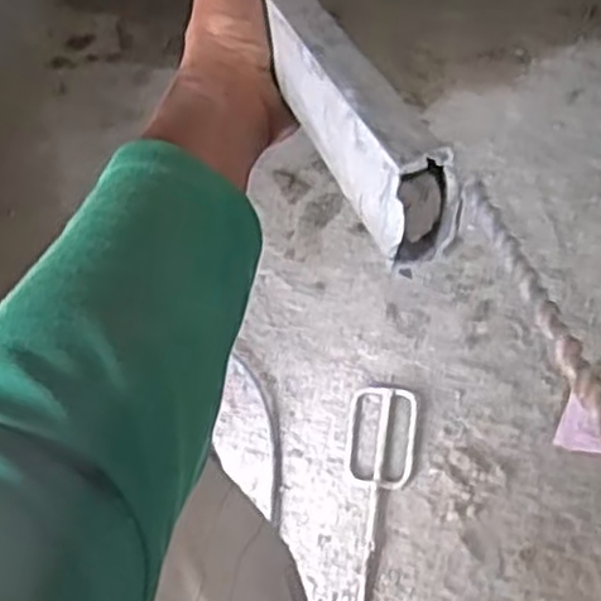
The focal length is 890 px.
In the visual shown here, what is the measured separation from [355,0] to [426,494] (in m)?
0.66

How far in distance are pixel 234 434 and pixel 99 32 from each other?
2.005 feet

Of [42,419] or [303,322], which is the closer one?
[42,419]

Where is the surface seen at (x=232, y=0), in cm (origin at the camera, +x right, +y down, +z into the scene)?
(-3.5, -15.7, 47.5)

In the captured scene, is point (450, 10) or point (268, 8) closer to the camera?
point (268, 8)

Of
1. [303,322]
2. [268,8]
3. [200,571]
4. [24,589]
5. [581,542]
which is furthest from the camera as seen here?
[303,322]

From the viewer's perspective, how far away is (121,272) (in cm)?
35.1

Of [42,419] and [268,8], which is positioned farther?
[268,8]

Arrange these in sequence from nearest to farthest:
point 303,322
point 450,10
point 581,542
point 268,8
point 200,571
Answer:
point 200,571 < point 268,8 < point 581,542 < point 303,322 < point 450,10

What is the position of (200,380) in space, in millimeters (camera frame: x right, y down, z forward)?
(-39, 32, 348)

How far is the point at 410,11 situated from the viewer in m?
1.13

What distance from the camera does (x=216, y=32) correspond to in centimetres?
47.2

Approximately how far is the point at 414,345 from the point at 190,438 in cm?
57.1

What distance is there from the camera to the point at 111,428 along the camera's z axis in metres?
0.30

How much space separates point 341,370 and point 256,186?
23.8 centimetres

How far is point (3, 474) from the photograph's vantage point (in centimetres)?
26.6

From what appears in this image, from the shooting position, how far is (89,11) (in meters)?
1.18

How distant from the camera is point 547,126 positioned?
40.55 inches

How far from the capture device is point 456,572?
76.8cm

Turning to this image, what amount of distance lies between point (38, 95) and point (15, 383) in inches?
33.89

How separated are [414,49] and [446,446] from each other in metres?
0.52

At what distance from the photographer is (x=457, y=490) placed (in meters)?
0.81

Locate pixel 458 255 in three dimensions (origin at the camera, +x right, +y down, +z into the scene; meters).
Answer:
(0.167, -0.046, 0.936)
